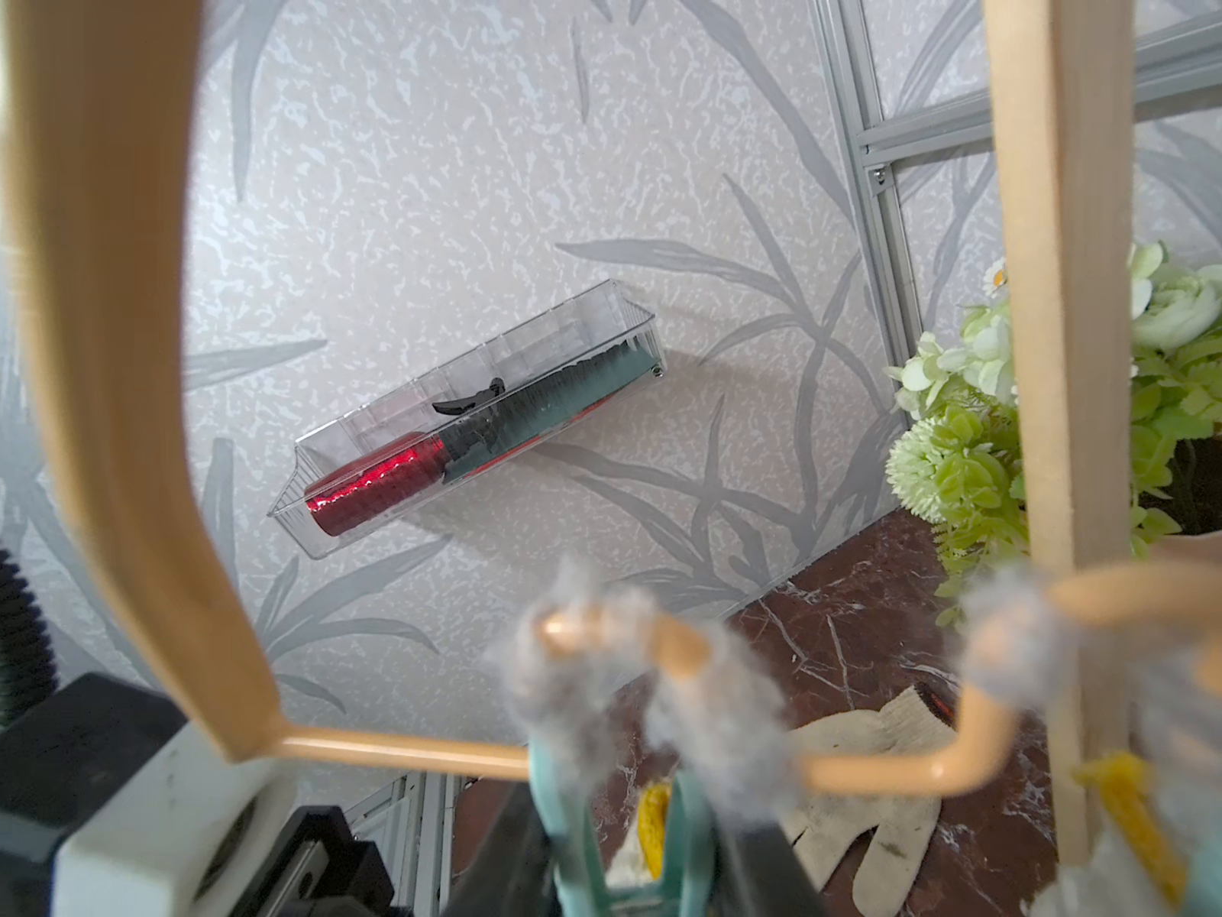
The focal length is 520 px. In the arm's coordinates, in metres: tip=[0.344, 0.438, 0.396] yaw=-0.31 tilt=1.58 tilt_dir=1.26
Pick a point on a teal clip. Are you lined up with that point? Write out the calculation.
Teal clip: at (685, 876)
Where the gripper would land, going straight down: (633, 755)
Error right in the image ≈ 0.009 m
Error up in the image ≈ -0.022 m
Image right, in the arm's axes = (cos(yaw), sin(yaw)) = (cos(-0.31), sin(-0.31)) = (0.952, -0.305)
Image up, in the arm's axes = (-sin(yaw), cos(yaw)) = (0.305, 0.952)
Move = error right · image right + error up · image up = 0.009 · (0.952, -0.305) + (-0.022) · (0.305, 0.952) = (0.002, -0.024) m
Goal = tip + move = (0.344, 0.438) + (0.002, -0.024) = (0.346, 0.414) m
Distance to move = √(0.002² + (-0.024)²) = 0.024 m
Lined up (within 0.02 m)? 0.024 ≥ 0.02, so no
